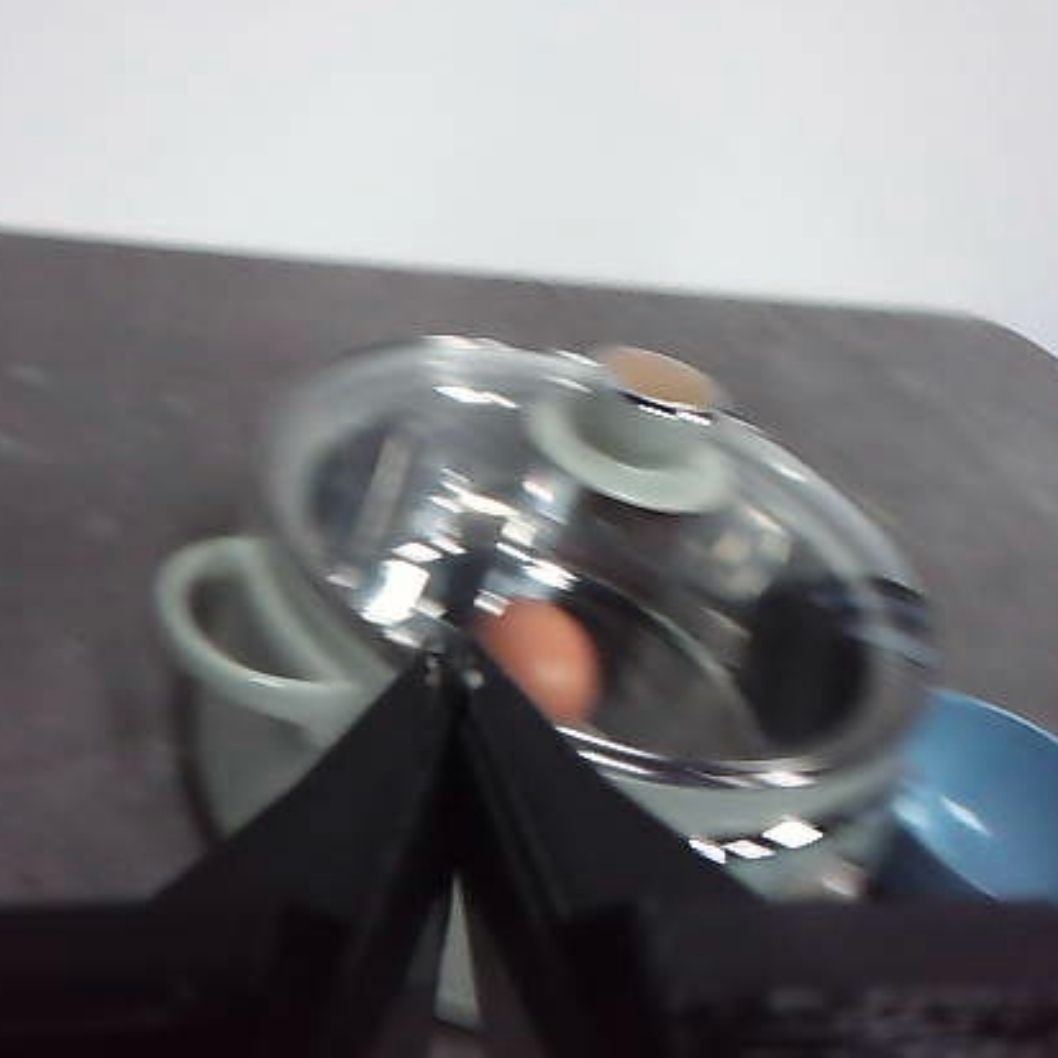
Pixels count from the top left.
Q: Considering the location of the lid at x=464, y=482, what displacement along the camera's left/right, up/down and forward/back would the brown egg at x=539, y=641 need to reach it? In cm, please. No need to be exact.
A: Left 3 centimeters, up 5 centimeters, forward 7 centimeters.
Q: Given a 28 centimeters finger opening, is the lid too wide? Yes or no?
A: No.
